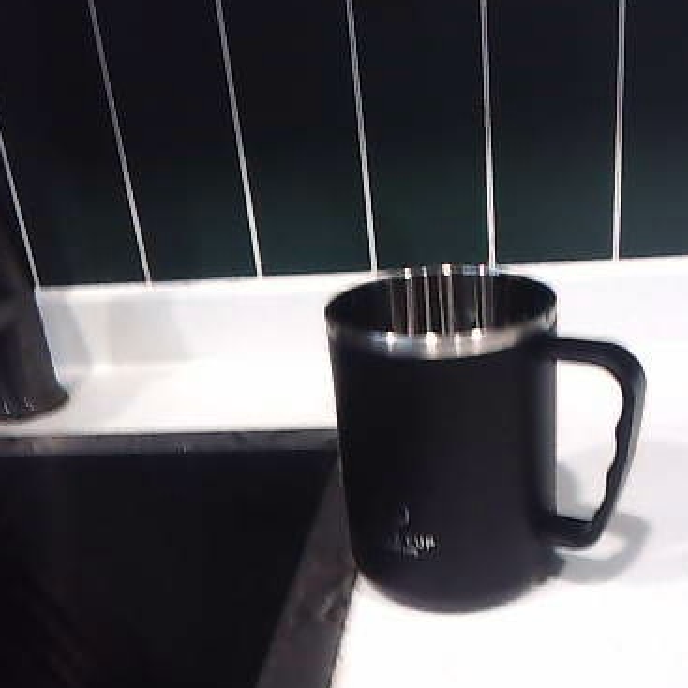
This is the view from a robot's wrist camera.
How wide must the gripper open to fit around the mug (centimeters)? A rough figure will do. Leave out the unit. 11
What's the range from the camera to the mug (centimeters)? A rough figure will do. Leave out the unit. 28
